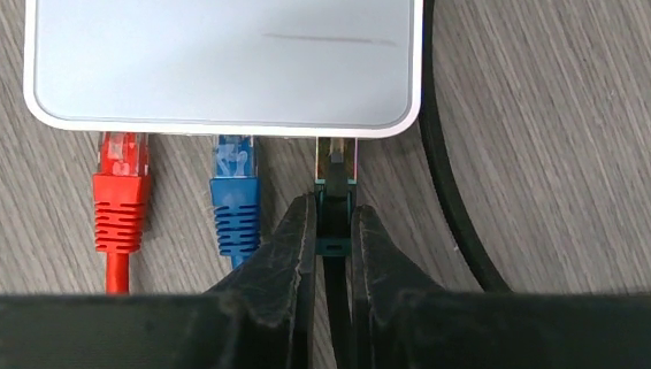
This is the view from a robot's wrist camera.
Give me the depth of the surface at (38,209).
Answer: About 15.3 centimetres.
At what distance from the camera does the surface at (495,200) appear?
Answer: About 15.6 centimetres.
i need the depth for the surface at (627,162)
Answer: About 15.6 centimetres.
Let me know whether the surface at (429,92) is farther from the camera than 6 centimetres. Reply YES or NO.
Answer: YES.
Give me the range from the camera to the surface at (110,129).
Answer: About 12.8 centimetres.
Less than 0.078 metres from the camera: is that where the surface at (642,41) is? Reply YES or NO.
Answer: NO.
